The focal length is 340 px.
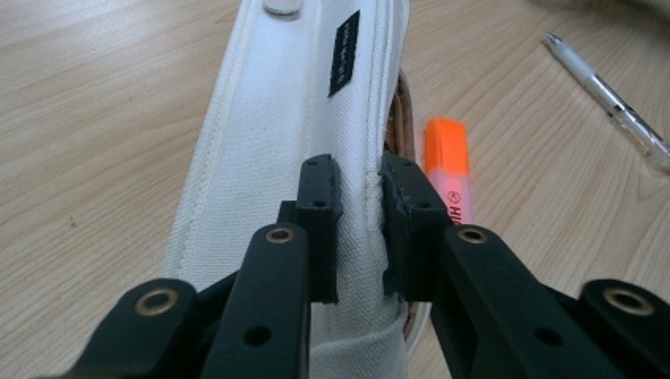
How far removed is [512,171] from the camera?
0.219m

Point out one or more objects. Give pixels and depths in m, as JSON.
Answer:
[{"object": "orange highlighter", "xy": [446, 168], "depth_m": 0.195}, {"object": "white fabric pencil case", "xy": [291, 119], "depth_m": 0.196}]

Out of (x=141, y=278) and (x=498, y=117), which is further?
(x=498, y=117)

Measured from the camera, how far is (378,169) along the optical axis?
0.113 metres

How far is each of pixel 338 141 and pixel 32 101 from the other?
181 mm

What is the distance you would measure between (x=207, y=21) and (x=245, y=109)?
0.089 meters

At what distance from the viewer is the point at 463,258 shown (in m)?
0.068

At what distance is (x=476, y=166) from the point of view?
0.216 meters

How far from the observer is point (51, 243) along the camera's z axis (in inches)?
6.06

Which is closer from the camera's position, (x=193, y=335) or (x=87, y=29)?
(x=193, y=335)

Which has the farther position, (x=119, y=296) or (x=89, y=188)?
(x=89, y=188)

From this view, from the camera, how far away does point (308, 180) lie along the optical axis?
0.318 feet

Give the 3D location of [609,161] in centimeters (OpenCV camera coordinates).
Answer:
(19.1, -2.0, 23.7)

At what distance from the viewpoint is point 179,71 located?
0.213m

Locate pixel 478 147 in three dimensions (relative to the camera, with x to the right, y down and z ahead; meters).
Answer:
(0.093, -0.028, 0.224)

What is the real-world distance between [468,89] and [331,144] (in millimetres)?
165

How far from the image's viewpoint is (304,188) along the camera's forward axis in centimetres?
9.2

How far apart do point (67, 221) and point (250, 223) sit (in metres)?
0.085
